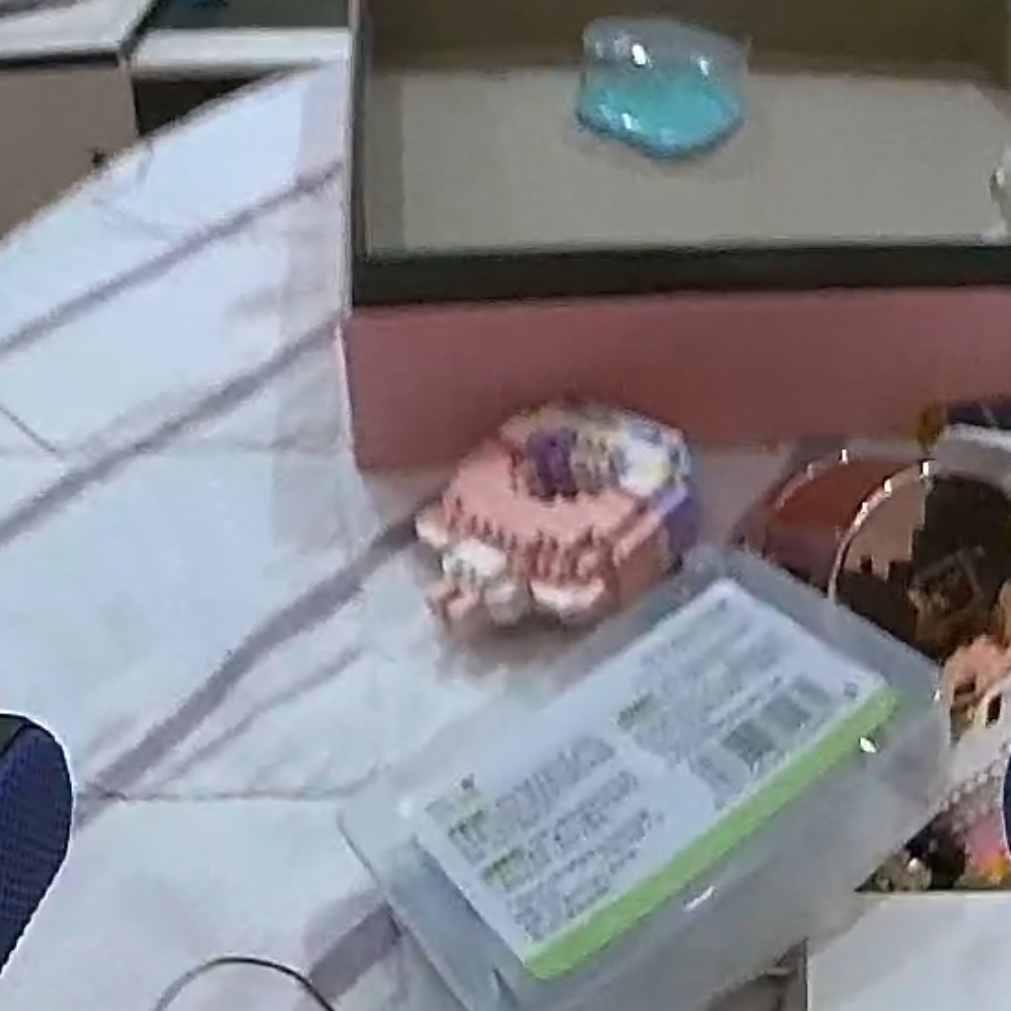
For the pink toy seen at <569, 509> to end up at the pink storage box seen at <804, 277>, does it shift right or left?
=> right
Does the pink toy have a width below 4.3 centimetres?
=> nope
In screen terms, is the pink toy up or down from the pink storage box seen at <804, 277>?
=> down
